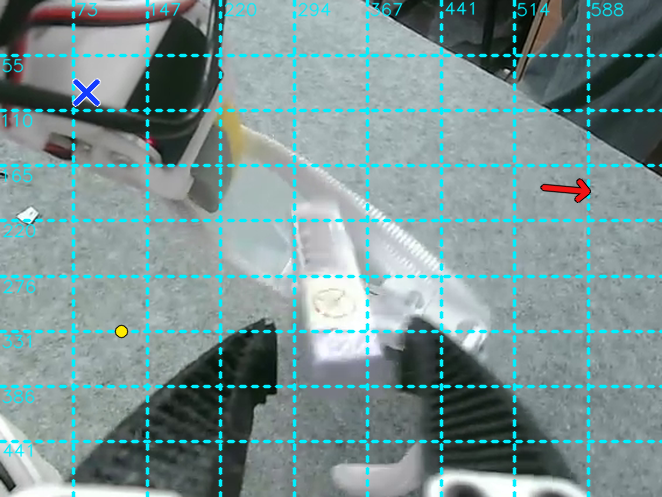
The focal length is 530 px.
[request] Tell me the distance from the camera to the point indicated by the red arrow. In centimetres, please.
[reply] 42 cm
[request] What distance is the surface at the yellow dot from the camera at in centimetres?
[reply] 34 cm
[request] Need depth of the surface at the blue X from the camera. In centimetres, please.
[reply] 13 cm
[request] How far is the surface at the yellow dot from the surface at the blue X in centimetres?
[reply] 23 cm
